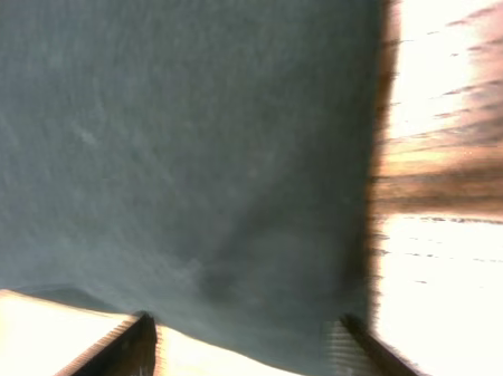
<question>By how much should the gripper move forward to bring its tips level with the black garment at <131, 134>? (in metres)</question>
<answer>Something like 0.070 m.</answer>
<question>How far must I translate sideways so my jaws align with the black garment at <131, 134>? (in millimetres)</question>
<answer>45 mm to the left, approximately.</answer>
